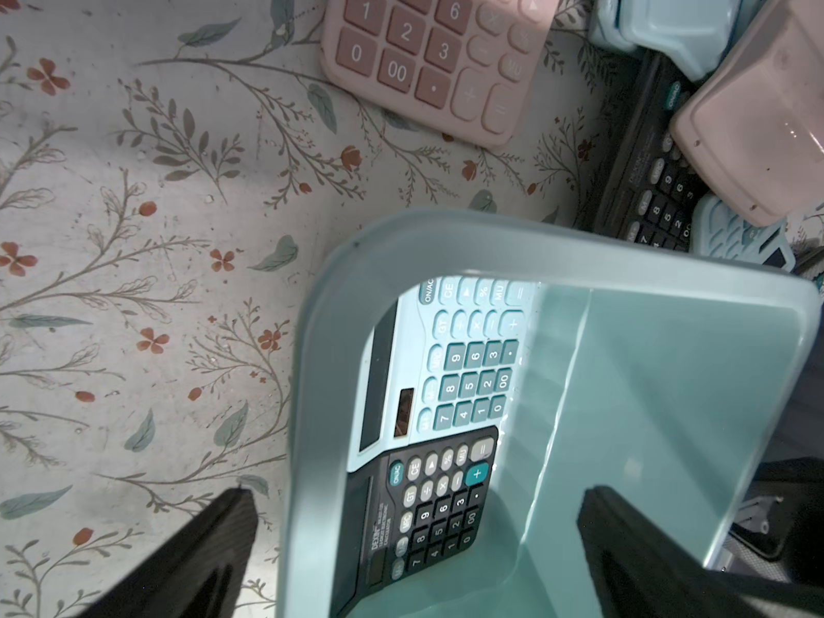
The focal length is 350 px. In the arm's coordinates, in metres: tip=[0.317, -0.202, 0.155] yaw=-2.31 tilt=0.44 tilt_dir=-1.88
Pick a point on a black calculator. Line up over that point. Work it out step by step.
Black calculator: at (647, 176)
Where the gripper would land: (324, 331)
Error right in the picture: about 0.230 m
Error up in the picture: about 0.089 m
Picture right, in the arm's axes = (cos(yaw), sin(yaw)) = (cos(-2.31), sin(-2.31)) = (-0.674, -0.739)
Picture up, in the arm's axes = (-sin(yaw), cos(yaw)) = (0.739, -0.674)
Move = error right * picture right + error up * picture up = 0.230 * (-0.674, -0.739) + 0.089 * (0.739, -0.674) = (-0.089, -0.230) m
Goal = tip + move = (0.317, -0.202) + (-0.089, -0.230) = (0.228, -0.432) m
Distance to move = sqrt((-0.089)^2 + (-0.230)^2) = 0.247 m
Already lined up (within 0.02 m)? 0.247 >= 0.02, so no
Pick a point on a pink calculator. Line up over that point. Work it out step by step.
Pink calculator: at (432, 58)
Where the gripper would land: (324, 331)
Error right in the picture: about 0.062 m
Error up in the picture: about 0.141 m
Picture right, in the arm's axes = (cos(yaw), sin(yaw)) = (cos(-2.31), sin(-2.31)) = (-0.674, -0.739)
Picture up, in the arm's axes = (-sin(yaw), cos(yaw)) = (0.739, -0.674)
Move = error right * picture right + error up * picture up = 0.062 * (-0.674, -0.739) + 0.141 * (0.739, -0.674) = (0.062, -0.141) m
Goal = tip + move = (0.317, -0.202) + (0.062, -0.141) = (0.379, -0.343) m
Distance to move = sqrt(0.062^2 + (-0.141)^2) = 0.154 m
Already lined up (within 0.02 m)? 0.154 >= 0.02, so no
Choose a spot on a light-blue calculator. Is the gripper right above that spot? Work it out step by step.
Light-blue calculator: at (464, 370)
Where the gripper would land: (324, 331)
Error right in the picture: about 0.088 m
Error up in the picture: about -0.030 m
Picture right, in the arm's axes = (cos(yaw), sin(yaw)) = (cos(-2.31), sin(-2.31)) = (-0.674, -0.739)
Picture up, in the arm's axes = (-sin(yaw), cos(yaw)) = (0.739, -0.674)
Move = error right * picture right + error up * picture up = 0.088 * (-0.674, -0.739) + (-0.030) * (0.739, -0.674) = (-0.081, -0.045) m
Goal = tip + move = (0.317, -0.202) + (-0.081, -0.045) = (0.236, -0.247) m
Distance to move = sqrt((-0.081)^2 + (-0.045)^2) = 0.093 m
Lined up (within 0.02 m)? 0.093 >= 0.02, so no
